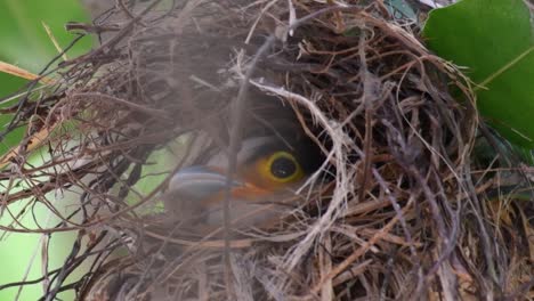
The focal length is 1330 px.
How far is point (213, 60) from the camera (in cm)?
28.7
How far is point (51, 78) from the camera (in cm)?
32.2
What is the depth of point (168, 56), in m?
0.287
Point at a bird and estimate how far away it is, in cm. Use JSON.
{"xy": [250, 180], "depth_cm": 30.8}
